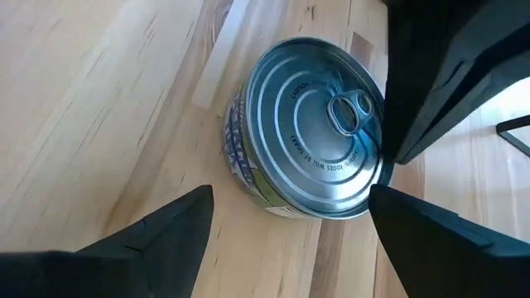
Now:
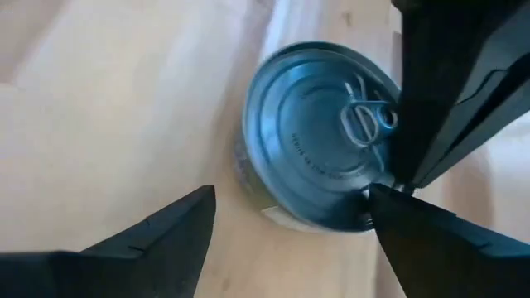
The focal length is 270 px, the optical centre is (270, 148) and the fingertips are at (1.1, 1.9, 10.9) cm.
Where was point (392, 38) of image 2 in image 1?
[352, 37]
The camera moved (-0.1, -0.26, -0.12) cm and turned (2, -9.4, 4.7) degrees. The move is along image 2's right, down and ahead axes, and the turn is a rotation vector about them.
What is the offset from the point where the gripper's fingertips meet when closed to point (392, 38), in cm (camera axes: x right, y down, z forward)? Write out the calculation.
Same point in image 1: (352, 37)
Lens distortion: small
With the camera's turn undone = (352, 37) rotated by (-2, 9.4, -4.7) degrees = (392, 33)
Disparity in y = 33 − 38 = -5 px, too small to triangulate
Depth ≈ 19.3 cm
Right of the camera ≈ 8.8 cm
Down from the camera ≈ -8.0 cm
Offset = (right, down, depth) − fingertips = (8.8, -8.0, 19.3) − (1.1, 1.9, 10.9) = (7.7, -9.9, 8.4) cm
Is that point where the fingertips would close? no
